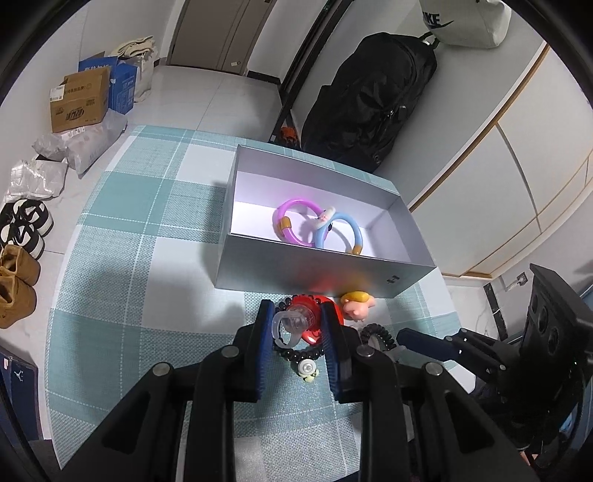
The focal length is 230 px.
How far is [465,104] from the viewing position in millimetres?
289

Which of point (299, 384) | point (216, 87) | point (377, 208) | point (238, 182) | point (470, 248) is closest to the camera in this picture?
point (299, 384)

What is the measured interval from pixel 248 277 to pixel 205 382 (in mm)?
92

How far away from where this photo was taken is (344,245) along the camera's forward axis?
0.786 ft

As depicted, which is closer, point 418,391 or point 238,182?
point 418,391

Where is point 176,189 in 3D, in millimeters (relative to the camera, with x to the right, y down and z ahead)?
(-114, -60, 191)

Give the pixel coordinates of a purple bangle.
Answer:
(293, 223)

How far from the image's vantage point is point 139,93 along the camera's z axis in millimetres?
886

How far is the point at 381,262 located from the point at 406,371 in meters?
0.095

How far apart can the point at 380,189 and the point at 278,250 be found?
0.150 meters

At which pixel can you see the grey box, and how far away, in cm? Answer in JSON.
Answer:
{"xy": [318, 270], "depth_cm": 15.2}

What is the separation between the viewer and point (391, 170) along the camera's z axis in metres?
0.509

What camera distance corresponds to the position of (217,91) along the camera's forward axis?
1324 mm

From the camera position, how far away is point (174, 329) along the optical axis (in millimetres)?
128

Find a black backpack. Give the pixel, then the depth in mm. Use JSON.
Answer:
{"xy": [370, 99], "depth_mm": 380}

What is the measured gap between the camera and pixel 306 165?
0.623 feet

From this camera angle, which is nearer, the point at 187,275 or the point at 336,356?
the point at 336,356

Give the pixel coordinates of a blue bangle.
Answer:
(343, 234)

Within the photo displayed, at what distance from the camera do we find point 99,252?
125 millimetres

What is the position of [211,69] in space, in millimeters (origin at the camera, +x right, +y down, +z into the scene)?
(-838, -1833, 1614)

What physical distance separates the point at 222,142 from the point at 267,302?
0.783 feet
